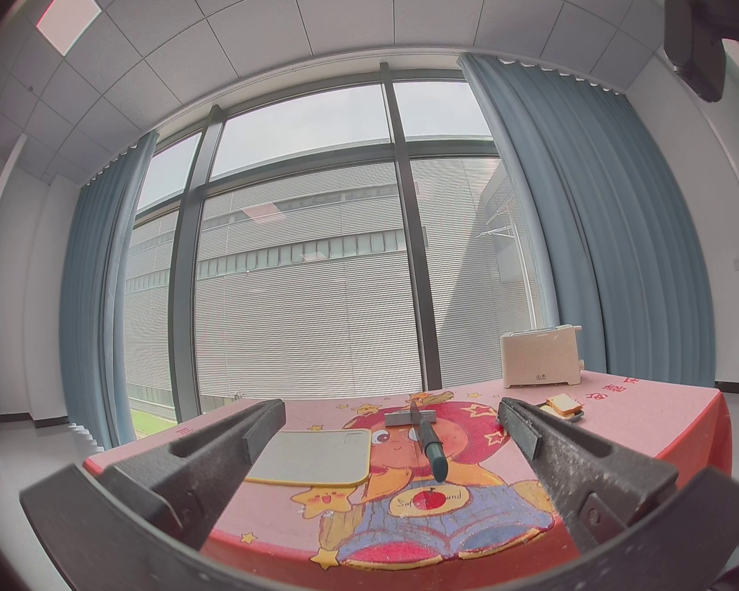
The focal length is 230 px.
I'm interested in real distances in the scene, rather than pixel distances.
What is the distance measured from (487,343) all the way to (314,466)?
0.971 meters

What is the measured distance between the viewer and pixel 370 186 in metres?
1.219

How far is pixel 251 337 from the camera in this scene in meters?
1.203

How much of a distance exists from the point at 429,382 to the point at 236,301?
1128mm

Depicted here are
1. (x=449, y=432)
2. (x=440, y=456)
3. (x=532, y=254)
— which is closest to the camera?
(x=440, y=456)

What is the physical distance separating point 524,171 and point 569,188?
28.5 centimetres

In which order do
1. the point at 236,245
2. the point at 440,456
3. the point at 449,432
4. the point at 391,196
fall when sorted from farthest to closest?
the point at 236,245, the point at 391,196, the point at 449,432, the point at 440,456

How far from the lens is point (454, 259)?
1100 millimetres

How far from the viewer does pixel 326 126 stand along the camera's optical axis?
1341mm

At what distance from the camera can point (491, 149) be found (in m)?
1.143

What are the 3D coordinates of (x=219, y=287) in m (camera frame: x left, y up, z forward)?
(0.920, 0.048, 1.284)

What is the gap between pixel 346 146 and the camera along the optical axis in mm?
1295

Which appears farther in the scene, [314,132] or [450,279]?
[314,132]

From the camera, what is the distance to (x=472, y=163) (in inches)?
45.65

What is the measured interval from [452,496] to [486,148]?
1594mm

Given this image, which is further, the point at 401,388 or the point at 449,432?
the point at 401,388

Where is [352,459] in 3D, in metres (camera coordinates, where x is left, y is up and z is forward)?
(0.032, -0.273, 0.336)

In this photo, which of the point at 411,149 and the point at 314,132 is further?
the point at 314,132

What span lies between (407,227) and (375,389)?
802mm

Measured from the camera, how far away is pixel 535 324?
0.990 meters

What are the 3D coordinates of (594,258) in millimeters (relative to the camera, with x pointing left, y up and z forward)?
(-1105, 183, 825)

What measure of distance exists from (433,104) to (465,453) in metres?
1.869

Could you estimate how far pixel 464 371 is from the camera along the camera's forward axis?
1022 mm
